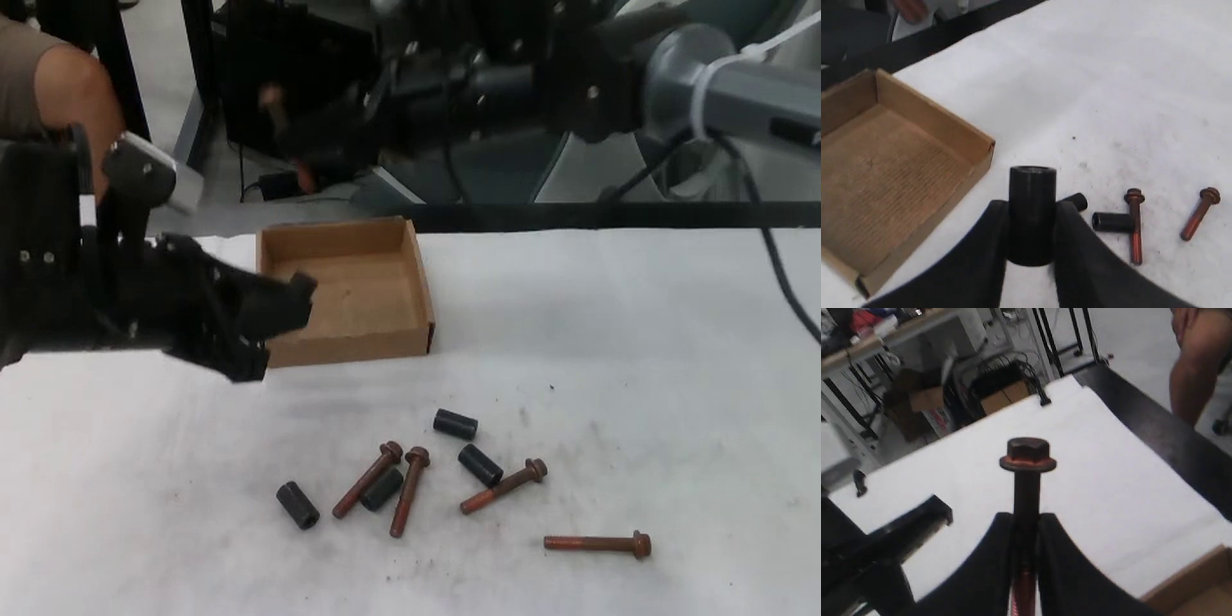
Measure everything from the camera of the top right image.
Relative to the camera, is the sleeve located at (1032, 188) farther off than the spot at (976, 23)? nope
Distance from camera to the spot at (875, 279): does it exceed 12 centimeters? yep
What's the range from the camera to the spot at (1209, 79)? approx. 0.498 meters
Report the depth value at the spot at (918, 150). approx. 0.313 meters
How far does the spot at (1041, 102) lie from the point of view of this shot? approx. 0.397 meters
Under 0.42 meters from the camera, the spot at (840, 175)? yep
